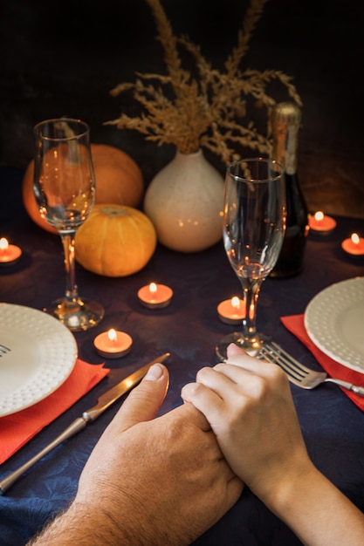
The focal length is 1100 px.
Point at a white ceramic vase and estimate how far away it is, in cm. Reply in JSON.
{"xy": [187, 203], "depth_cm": 129.0}
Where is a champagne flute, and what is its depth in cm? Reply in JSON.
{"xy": [65, 205], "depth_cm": 114.4}
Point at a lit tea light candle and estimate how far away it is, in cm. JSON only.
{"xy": [113, 344], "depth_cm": 113.2}
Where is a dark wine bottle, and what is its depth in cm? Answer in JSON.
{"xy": [294, 193], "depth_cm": 124.0}
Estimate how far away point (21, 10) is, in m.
1.503
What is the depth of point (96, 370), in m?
1.086
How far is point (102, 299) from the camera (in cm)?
122.9
